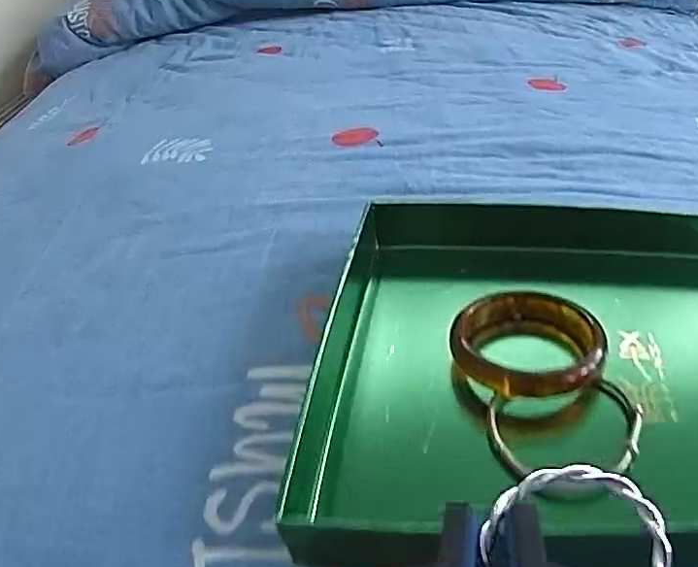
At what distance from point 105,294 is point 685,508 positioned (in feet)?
1.20

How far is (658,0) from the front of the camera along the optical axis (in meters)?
1.02

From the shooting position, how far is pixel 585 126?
1.691 feet

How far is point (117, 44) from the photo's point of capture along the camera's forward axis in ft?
3.59

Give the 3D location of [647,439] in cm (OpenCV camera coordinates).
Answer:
(12.9, 6.7, 23.0)

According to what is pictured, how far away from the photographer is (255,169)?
1.643 ft

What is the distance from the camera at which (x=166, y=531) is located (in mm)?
232

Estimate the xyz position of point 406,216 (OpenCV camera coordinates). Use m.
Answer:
(0.034, -0.041, 0.358)

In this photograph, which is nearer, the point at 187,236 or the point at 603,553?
the point at 603,553

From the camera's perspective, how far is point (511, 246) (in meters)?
0.35

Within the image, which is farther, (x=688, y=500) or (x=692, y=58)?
(x=692, y=58)

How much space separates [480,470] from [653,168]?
0.34 m

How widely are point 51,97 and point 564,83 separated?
83.5 centimetres

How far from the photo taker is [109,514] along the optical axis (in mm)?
244

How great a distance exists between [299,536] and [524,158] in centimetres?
37.1

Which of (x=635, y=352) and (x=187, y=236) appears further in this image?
(x=187, y=236)

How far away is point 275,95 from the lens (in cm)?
66.4
